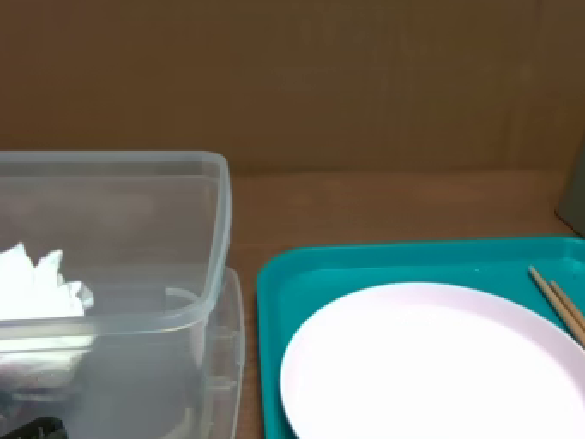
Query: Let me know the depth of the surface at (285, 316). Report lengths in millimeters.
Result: 391 mm.
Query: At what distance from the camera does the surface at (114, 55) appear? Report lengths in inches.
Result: 22.0 in.
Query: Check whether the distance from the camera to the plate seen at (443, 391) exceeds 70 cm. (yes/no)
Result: No.
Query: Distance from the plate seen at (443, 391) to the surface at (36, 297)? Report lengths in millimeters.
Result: 243 mm.
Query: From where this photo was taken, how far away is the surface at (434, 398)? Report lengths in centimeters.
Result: 31.4 cm.
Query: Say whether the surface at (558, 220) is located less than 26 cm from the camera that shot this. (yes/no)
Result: No.
